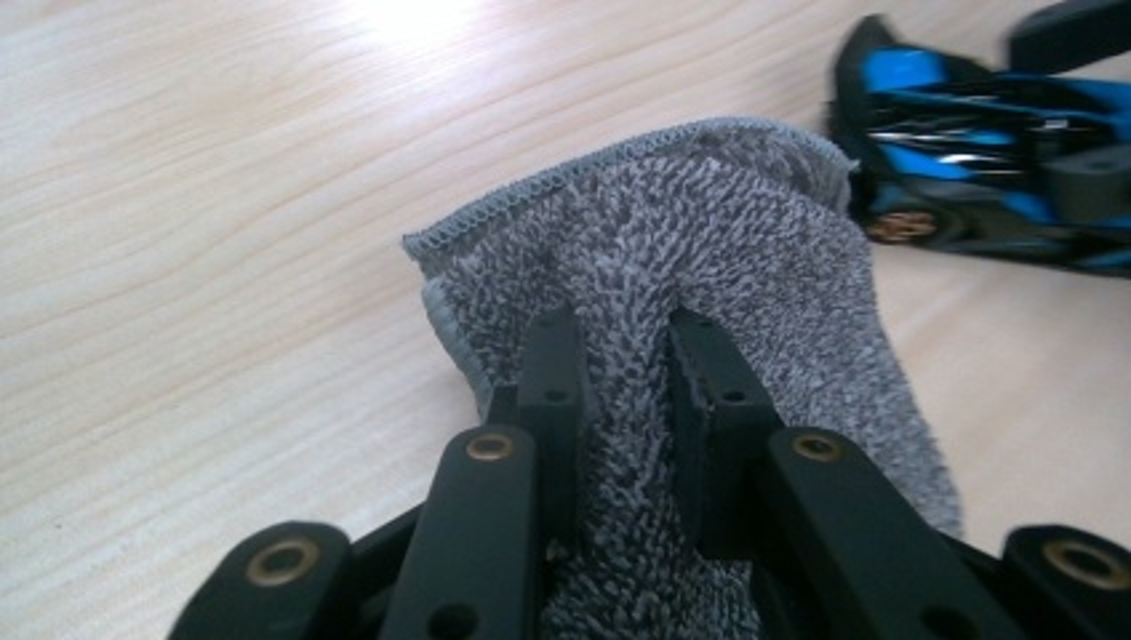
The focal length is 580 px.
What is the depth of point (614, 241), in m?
0.100
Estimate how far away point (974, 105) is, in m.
0.179
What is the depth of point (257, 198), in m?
0.183
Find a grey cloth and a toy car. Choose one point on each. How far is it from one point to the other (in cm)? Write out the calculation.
Grey cloth: at (692, 220), depth ≈ 10.5 cm
Toy car: at (990, 150), depth ≈ 17.7 cm
Difference in the image plane ≈ 11.4 cm
Depth difference = 17.7 − 10.5 = 7.2 cm
Distance = √(difference in the image plane² + depth difference²) = √(11.4² + 7.2²) = 13.5 cm
